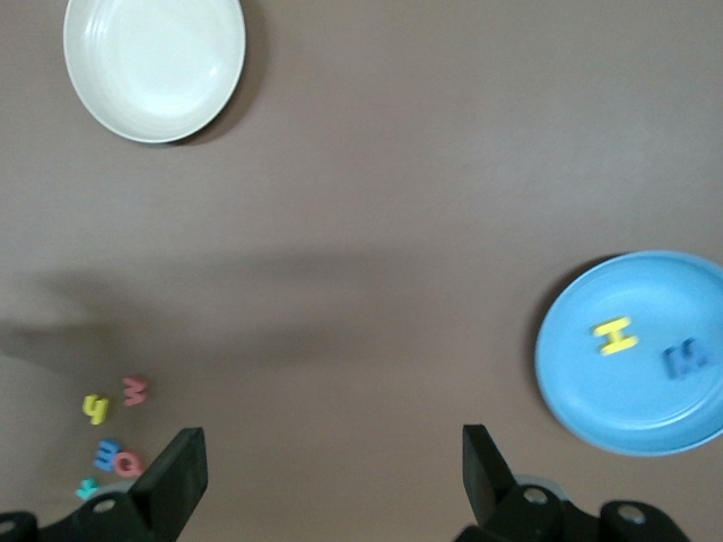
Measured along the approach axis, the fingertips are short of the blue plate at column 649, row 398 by 25.1 cm.
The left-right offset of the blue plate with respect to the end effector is 29.4 cm right.
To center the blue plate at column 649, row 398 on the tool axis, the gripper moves 29.4 cm right and 9.4 cm down.
